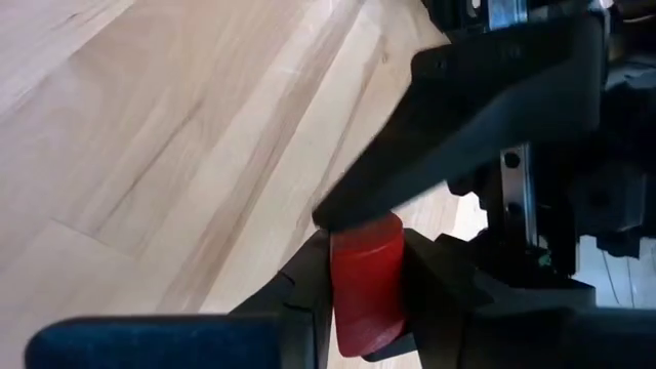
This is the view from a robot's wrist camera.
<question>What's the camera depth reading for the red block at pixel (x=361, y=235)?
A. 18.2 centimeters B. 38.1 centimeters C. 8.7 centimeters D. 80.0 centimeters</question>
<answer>C</answer>
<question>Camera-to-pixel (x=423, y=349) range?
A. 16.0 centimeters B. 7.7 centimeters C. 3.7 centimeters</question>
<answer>B</answer>
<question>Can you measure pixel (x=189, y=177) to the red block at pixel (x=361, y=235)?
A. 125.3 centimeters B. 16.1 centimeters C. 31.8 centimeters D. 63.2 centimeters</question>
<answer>B</answer>
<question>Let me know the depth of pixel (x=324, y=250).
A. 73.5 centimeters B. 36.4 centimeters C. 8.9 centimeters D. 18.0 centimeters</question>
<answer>C</answer>
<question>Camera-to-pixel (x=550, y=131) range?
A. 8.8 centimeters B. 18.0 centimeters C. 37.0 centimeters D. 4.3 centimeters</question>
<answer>A</answer>
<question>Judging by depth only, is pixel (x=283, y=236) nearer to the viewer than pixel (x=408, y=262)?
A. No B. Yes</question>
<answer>A</answer>
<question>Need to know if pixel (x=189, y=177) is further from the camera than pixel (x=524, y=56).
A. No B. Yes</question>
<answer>B</answer>
